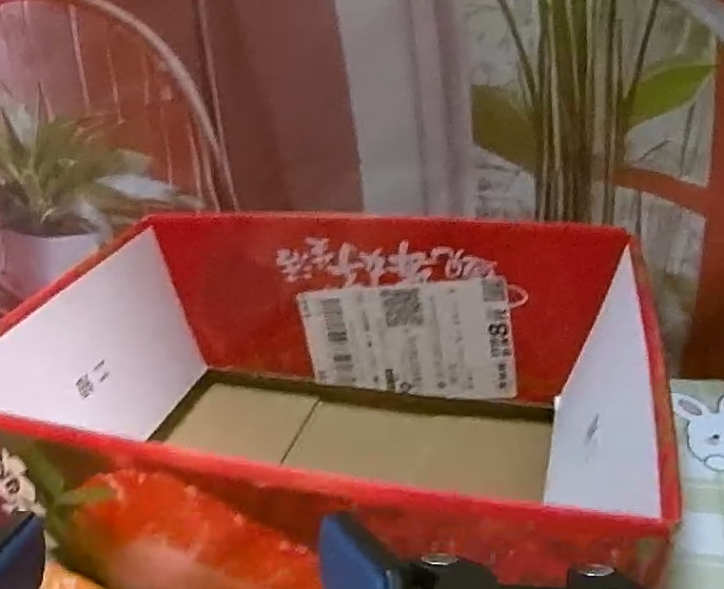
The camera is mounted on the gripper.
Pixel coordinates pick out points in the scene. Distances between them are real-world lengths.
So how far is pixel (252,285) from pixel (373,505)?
26.7 cm

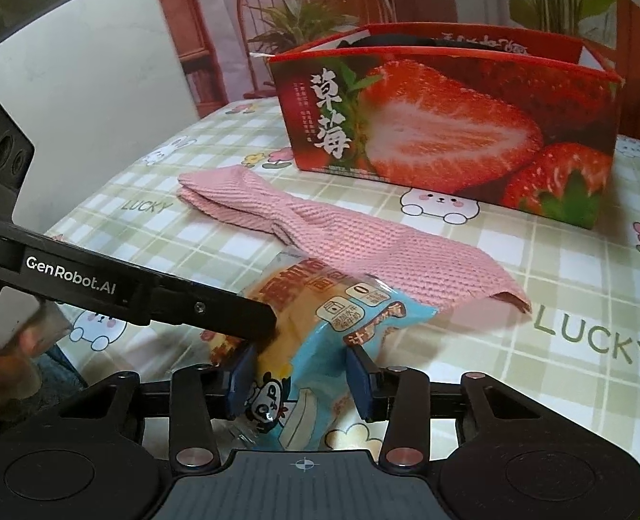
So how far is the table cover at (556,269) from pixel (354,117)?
20.9 cm

